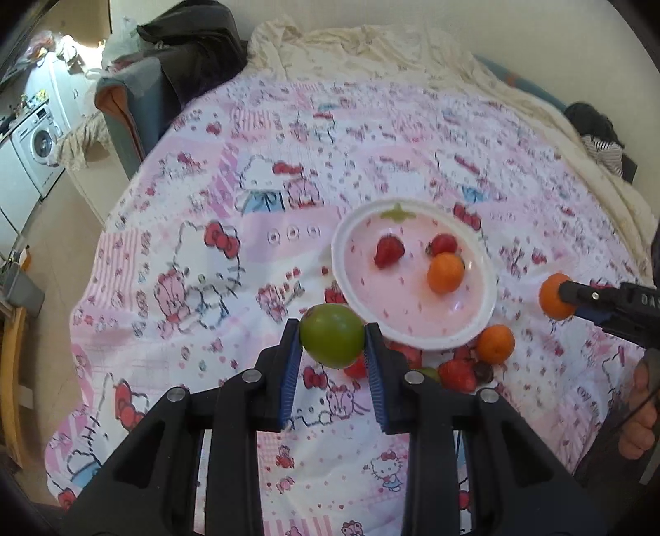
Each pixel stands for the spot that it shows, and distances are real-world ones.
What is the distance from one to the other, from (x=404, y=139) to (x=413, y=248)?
0.855 ft

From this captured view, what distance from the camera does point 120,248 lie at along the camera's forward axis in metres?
0.225

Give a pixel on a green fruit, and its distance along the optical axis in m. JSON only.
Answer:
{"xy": [332, 341], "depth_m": 0.104}

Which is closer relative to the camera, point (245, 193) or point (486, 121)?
point (245, 193)

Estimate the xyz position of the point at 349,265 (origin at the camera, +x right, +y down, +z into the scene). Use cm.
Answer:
(1.8, 0.1, 26.8)

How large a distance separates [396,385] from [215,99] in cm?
51.7

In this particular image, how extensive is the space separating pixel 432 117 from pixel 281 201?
459 millimetres

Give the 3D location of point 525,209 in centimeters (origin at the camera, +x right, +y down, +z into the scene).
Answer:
(33.8, -9.7, 34.0)

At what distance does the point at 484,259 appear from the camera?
0.276m

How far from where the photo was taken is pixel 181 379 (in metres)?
0.166

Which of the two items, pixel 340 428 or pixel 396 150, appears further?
pixel 396 150

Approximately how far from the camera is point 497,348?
19.7 centimetres

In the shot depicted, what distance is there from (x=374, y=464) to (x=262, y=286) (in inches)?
7.80

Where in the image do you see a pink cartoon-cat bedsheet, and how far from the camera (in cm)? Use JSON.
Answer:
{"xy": [198, 264], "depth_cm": 23.4}

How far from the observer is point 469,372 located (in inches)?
7.45

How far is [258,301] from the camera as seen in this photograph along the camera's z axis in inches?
9.51

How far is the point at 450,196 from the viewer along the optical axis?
0.327 metres

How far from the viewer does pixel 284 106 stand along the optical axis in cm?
47.8

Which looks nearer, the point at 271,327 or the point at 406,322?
the point at 271,327

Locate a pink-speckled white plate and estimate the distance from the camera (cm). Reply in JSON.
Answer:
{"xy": [417, 341], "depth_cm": 21.0}
